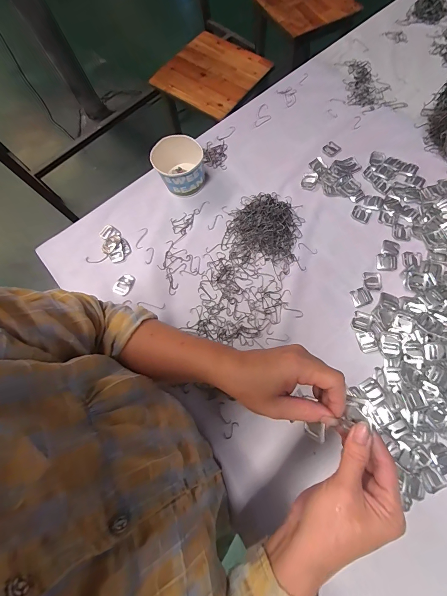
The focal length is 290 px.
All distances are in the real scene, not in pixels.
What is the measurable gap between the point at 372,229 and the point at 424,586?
519 millimetres

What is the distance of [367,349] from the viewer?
1.501 feet

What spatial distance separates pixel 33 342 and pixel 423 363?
1.624 ft

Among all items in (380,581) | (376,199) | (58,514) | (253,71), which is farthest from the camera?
(253,71)

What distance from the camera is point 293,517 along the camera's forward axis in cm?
26.7

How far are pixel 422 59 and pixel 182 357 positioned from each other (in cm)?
85.8

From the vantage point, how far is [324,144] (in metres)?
0.562

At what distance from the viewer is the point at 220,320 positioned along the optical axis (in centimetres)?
50.2

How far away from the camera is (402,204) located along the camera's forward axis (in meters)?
0.510

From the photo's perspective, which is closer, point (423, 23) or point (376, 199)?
point (376, 199)

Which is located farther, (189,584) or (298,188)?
(298,188)

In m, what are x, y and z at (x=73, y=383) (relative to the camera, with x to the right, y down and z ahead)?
(-0.116, 0.064, 0.247)

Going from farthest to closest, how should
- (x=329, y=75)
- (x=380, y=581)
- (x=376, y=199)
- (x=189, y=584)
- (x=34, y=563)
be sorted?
(x=329, y=75)
(x=376, y=199)
(x=380, y=581)
(x=189, y=584)
(x=34, y=563)

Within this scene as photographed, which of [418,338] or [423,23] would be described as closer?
[418,338]

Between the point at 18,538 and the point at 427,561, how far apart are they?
1.586ft

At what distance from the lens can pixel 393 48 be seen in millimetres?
615

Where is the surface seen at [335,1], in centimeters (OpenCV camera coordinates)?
(39.7, -105.5, 89.7)

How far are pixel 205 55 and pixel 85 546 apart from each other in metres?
1.200

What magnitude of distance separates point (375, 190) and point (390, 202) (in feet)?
0.125

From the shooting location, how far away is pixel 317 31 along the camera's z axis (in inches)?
36.02

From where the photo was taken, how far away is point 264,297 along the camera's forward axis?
50.1 cm

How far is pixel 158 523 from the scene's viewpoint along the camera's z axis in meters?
0.242

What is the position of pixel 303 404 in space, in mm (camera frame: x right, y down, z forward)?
(77, 96, 272)
